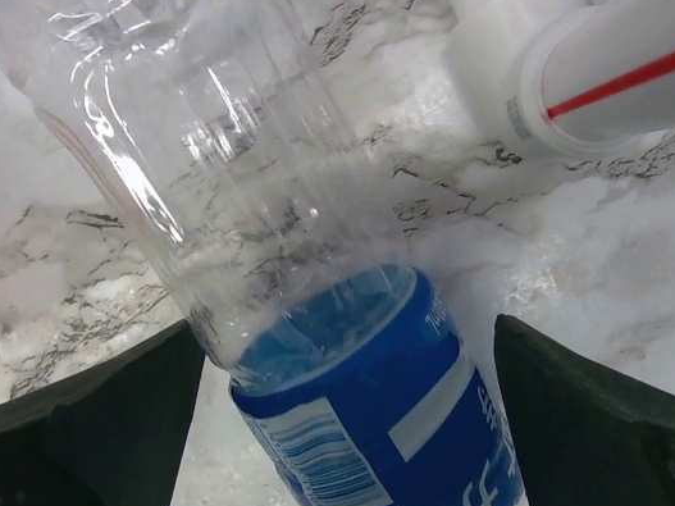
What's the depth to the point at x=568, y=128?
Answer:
107 mm.
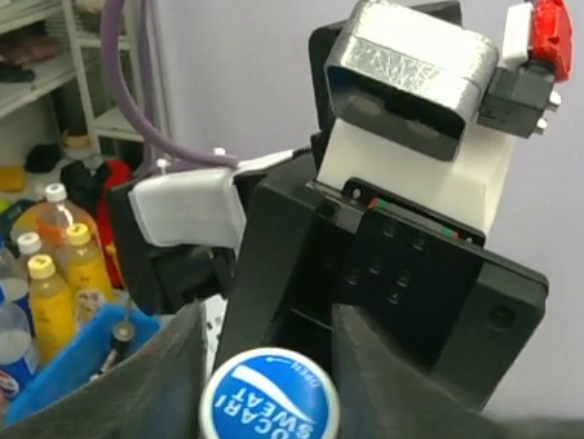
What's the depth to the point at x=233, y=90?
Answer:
710 mm.
